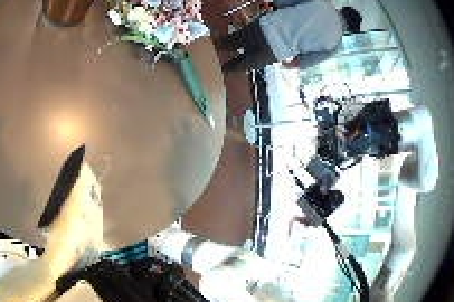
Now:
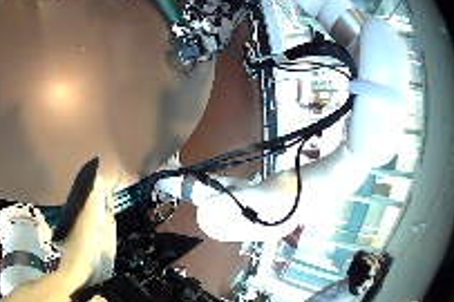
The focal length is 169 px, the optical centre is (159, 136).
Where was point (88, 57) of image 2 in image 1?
[116, 114]
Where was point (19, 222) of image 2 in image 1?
[11, 257]
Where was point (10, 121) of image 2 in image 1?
[29, 158]
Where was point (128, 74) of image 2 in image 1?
[148, 137]
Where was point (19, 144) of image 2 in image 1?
[33, 182]
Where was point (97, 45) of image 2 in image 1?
[126, 105]
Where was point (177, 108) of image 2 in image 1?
[185, 174]
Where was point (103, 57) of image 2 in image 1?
[130, 117]
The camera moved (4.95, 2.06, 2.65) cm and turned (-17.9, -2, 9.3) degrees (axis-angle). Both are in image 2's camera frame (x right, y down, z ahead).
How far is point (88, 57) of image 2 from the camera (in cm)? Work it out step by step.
Same point in image 1: (116, 114)
Lens distortion: too large to triangulate
Estimated depth ~ 31.8 cm
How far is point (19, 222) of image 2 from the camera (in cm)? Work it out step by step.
Same point in image 1: (11, 257)
Lens distortion: too large to triangulate
Estimated depth ~ 28.3 cm
